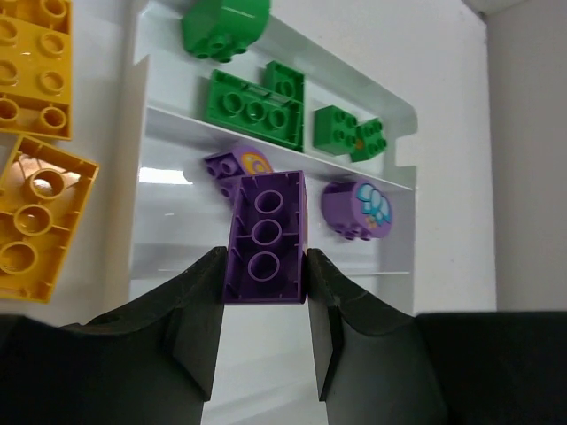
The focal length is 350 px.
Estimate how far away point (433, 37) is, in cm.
45.2
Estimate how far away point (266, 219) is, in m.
0.154
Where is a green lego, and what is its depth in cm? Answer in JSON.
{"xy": [219, 28], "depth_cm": 18.6}
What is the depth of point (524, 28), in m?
0.590
